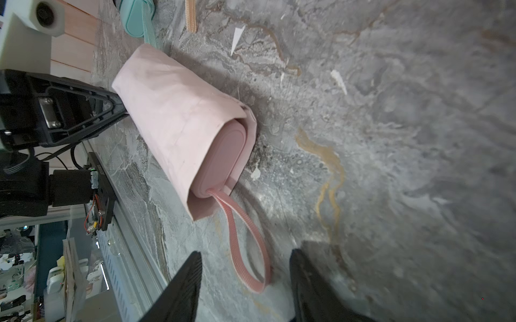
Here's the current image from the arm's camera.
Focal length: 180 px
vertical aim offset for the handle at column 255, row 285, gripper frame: 1.1 inches down
